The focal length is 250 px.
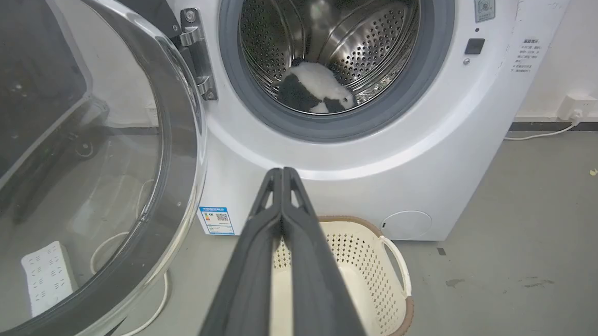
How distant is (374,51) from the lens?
0.680m

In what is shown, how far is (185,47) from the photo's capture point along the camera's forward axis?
341 millimetres

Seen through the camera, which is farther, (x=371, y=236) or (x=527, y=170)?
(x=527, y=170)

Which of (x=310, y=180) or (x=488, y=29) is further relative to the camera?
(x=310, y=180)

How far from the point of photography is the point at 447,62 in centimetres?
38.2

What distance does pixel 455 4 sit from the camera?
0.333m

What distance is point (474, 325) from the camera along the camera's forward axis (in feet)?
1.710

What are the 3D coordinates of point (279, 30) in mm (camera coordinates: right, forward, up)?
(-56, 685, 385)

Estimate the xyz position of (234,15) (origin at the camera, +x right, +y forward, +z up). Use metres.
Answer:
(-0.092, 0.346, 0.220)

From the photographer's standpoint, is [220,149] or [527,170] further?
[527,170]

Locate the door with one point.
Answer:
[60,150]

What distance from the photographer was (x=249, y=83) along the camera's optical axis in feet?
1.367

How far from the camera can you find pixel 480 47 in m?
0.363

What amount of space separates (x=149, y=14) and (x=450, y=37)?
1.304ft

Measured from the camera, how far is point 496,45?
357 mm

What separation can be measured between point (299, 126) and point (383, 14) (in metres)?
0.413

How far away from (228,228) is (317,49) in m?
0.560

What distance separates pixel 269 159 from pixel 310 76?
24.9 centimetres
